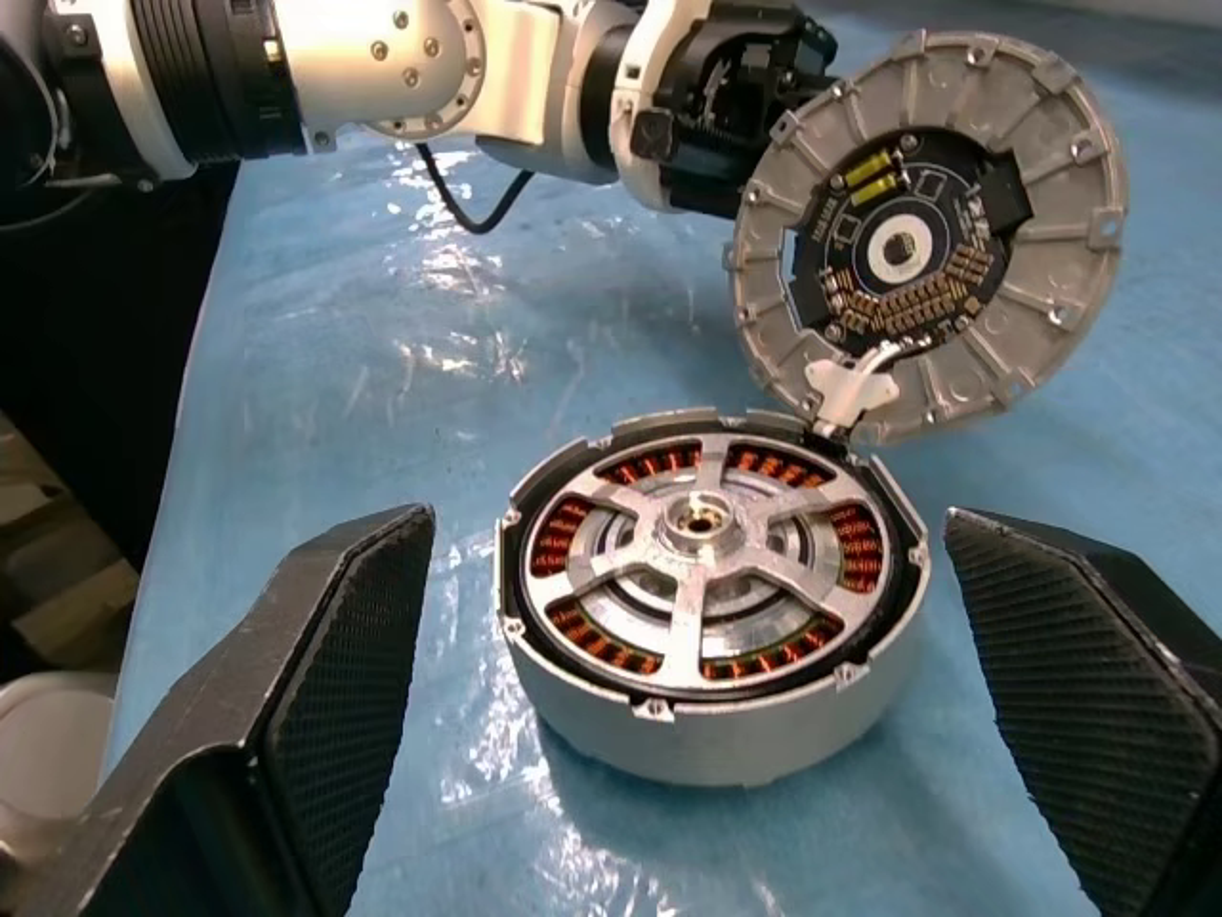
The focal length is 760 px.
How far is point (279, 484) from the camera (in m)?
0.260
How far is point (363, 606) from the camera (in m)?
0.077
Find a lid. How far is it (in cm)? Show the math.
Location: (923, 256)
Endpoints: (831, 87), (1023, 393)
Span in pixels = sqrt((1023 - 831)^2 + (393 - 87)^2) = 361 px
Actual span: about 7.9 cm
Distance = focal length * actual span / span in pixels = 760 * 7.9 / 361 = 16.6 cm
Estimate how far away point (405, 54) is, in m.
0.231
